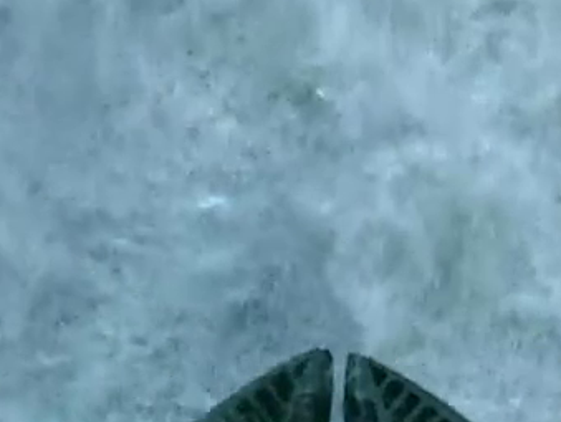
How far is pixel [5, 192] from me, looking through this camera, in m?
about 0.153 metres
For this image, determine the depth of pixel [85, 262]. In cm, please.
about 14.8 centimetres
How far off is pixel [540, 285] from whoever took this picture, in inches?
about 5.3 inches
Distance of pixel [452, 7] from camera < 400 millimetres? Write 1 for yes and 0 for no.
1
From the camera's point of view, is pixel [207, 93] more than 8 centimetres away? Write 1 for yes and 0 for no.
1
